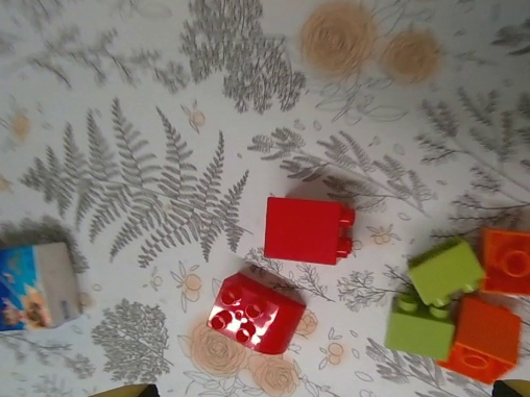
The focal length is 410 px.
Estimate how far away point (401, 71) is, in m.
0.218
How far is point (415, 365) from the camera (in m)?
0.236
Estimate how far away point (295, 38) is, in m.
0.226
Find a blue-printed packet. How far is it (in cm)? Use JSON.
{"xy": [28, 283], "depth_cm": 24.4}
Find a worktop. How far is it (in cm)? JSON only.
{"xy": [142, 80], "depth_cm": 24.5}
